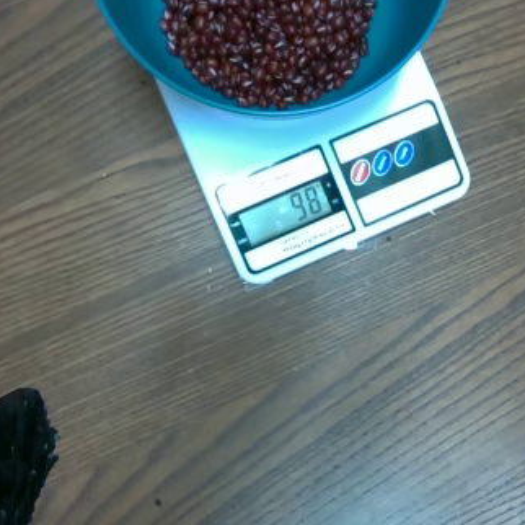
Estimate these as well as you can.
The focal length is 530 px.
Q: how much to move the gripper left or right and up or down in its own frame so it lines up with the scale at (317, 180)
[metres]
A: right by 0.005 metres; down by 0.038 metres
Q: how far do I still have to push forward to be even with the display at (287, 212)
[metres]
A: ~0.217 metres
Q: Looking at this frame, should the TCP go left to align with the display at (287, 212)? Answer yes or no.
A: yes
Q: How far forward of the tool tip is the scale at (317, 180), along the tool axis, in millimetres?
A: ~226 millimetres
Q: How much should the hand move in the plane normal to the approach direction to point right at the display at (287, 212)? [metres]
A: left by 0.013 metres; down by 0.055 metres
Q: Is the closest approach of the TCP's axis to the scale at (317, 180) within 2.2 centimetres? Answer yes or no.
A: no
